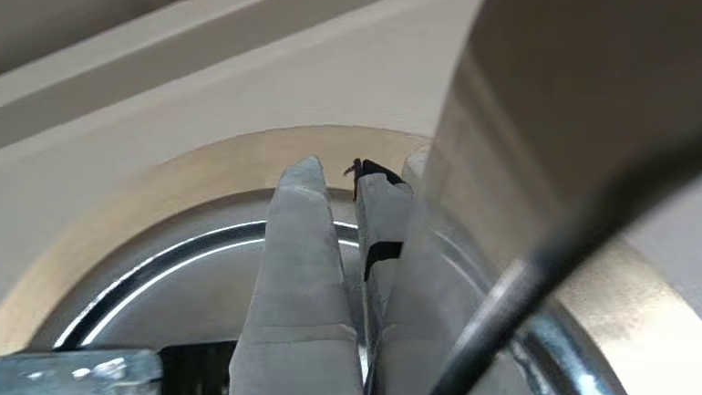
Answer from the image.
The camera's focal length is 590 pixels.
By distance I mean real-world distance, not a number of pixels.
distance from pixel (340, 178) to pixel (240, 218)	3.8 centimetres
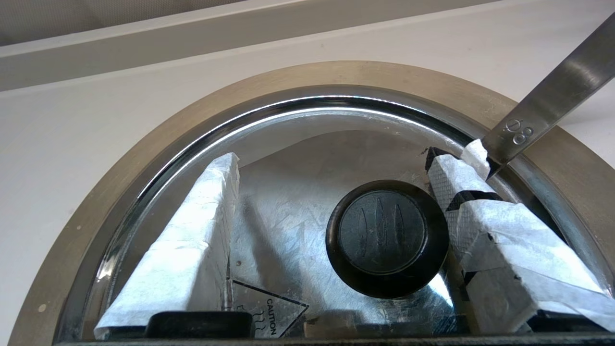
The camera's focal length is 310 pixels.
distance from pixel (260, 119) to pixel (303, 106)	2.8 centimetres
